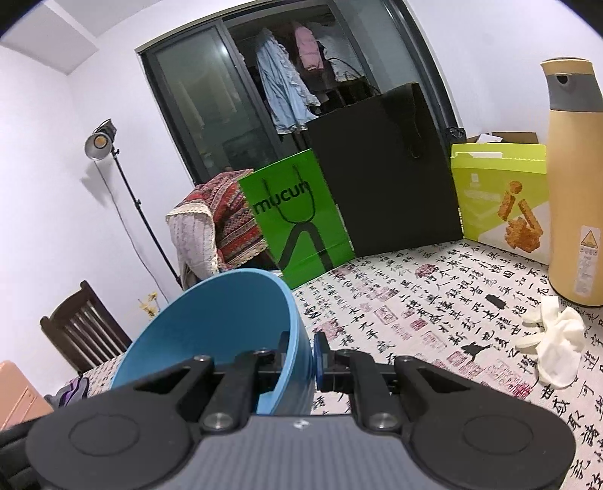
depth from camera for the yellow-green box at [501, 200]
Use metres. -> Approximately 0.381 metres.
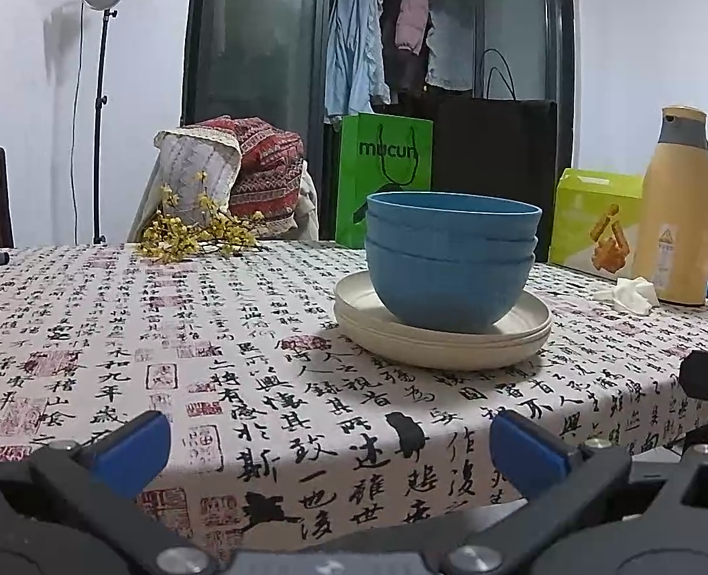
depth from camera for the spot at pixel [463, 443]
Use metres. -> Approximately 0.302 metres.
